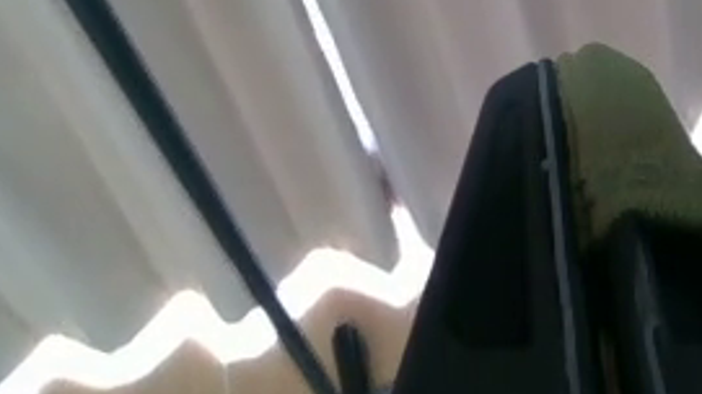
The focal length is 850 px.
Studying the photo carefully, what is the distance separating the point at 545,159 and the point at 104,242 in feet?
3.560

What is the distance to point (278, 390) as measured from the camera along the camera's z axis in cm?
114.5

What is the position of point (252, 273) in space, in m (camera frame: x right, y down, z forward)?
(-0.078, 0.061, 0.740)

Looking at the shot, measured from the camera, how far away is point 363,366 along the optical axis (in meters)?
1.111

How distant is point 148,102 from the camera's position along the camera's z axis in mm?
604

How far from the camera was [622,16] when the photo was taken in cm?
97.5

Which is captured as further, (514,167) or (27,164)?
(27,164)

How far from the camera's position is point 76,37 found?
2.850ft

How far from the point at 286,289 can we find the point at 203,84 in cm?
35.0

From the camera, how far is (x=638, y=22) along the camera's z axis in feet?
3.199

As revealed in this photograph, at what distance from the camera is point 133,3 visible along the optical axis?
0.895 meters

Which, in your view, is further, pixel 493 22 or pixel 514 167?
pixel 493 22

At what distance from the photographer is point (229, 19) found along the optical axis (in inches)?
36.49

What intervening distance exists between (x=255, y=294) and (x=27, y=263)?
1.563 ft

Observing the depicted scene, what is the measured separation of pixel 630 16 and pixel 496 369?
975 mm

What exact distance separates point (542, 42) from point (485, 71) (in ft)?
0.251

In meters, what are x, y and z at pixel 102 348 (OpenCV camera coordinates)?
(-0.328, 0.200, 1.247)

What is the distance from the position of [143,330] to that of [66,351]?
107 mm

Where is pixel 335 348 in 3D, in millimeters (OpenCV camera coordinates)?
(-16, 192, 1135)

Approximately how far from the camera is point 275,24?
89.9 centimetres

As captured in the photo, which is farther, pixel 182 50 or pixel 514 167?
pixel 182 50
